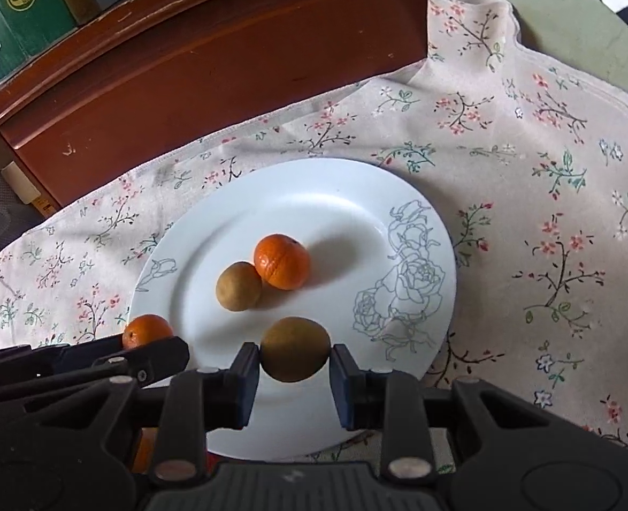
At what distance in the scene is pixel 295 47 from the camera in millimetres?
303

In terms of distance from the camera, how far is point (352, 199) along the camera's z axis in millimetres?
257

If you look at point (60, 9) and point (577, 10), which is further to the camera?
point (60, 9)

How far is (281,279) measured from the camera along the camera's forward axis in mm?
218

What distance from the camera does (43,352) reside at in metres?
0.160

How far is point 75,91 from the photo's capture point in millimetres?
284

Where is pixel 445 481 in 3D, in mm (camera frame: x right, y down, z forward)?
(22, 36, 55)

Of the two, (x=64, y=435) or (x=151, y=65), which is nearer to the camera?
(x=64, y=435)

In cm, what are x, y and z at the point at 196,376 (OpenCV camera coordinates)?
(-2.9, 3.0, 9.2)

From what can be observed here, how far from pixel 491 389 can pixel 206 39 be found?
31.3 cm

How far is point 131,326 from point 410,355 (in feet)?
0.457

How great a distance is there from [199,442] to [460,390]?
0.058 metres

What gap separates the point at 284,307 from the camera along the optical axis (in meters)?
0.226

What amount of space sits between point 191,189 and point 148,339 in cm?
16.8

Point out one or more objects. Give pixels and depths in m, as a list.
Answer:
- brownish-green oval kiwi [294,348]: 0.134 m

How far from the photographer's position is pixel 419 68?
0.324 meters

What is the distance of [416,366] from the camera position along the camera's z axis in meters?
0.174

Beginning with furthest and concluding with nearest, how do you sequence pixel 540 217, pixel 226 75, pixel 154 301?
pixel 226 75
pixel 154 301
pixel 540 217
